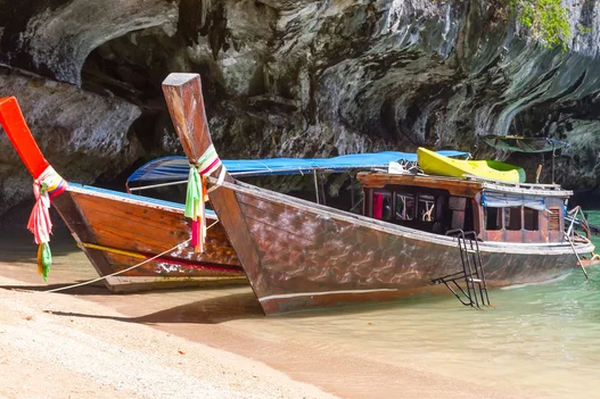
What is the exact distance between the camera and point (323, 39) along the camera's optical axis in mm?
13163

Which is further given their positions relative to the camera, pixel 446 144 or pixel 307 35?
pixel 446 144

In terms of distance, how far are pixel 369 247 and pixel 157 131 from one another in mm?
8175

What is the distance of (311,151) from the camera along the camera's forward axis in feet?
53.2

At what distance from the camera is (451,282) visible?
8652 millimetres

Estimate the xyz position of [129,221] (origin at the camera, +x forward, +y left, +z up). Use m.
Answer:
(7.69, 1.84, -0.23)

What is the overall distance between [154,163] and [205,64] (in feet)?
13.5

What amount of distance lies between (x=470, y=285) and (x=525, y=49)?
32.3ft

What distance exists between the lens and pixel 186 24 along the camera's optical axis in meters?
11.8

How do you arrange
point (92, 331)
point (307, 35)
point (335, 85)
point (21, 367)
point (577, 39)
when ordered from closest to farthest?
point (21, 367) → point (92, 331) → point (307, 35) → point (335, 85) → point (577, 39)

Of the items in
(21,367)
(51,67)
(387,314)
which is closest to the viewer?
(21,367)

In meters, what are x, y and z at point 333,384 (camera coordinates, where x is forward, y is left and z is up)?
(4.88, -0.23, -1.27)

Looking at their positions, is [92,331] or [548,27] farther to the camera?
[548,27]

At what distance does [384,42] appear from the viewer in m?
13.8

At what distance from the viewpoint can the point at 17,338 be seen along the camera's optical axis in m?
4.43

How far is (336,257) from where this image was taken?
717cm

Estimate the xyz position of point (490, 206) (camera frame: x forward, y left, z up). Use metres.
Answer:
(8.87, -2.38, -0.09)

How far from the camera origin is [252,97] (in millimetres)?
14397

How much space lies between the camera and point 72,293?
766 centimetres

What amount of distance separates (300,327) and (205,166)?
1792 mm

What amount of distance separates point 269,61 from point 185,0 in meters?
2.81

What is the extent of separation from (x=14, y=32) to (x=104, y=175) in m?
5.21

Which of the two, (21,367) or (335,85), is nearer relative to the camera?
(21,367)
